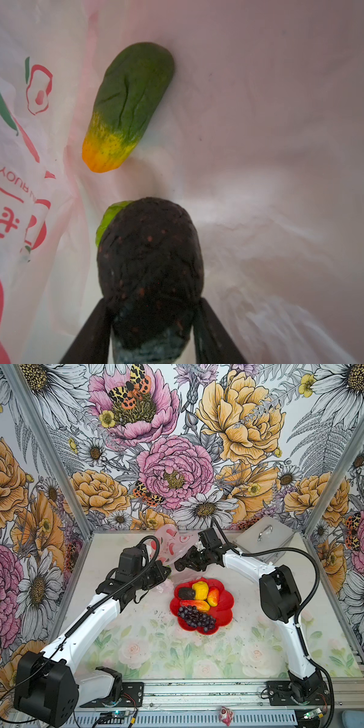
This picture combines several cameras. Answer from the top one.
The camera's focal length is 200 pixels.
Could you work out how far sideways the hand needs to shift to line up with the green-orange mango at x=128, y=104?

1.6 cm to the left.

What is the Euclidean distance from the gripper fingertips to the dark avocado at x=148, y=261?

3.1 cm.

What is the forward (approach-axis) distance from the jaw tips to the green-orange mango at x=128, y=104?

10.5 cm.

